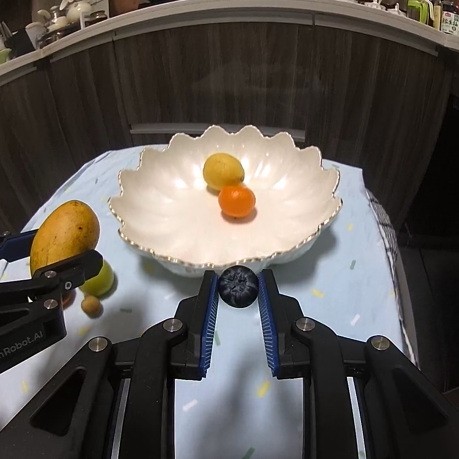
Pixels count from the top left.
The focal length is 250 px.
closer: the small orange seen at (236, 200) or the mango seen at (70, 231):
The mango
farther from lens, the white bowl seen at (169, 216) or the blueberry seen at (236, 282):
The white bowl
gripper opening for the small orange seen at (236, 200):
4.6 centimetres
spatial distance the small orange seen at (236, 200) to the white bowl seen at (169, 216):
10.1 centimetres
